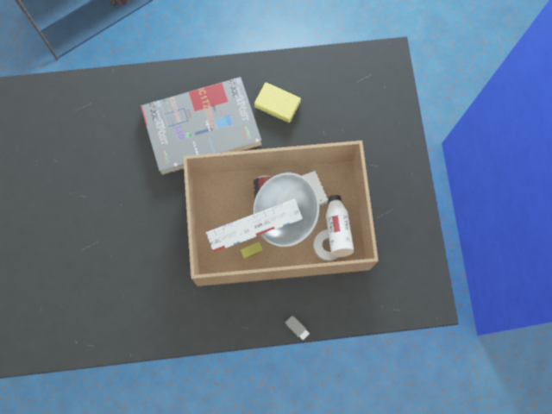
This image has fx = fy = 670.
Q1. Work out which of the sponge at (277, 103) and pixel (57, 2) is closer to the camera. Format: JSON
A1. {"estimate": "sponge at (277, 103)"}

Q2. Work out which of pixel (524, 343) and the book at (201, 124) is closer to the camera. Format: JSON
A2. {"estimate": "book at (201, 124)"}

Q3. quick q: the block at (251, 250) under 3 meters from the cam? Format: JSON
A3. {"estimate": true}

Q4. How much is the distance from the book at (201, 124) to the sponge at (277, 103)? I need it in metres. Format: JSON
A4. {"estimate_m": 0.18}

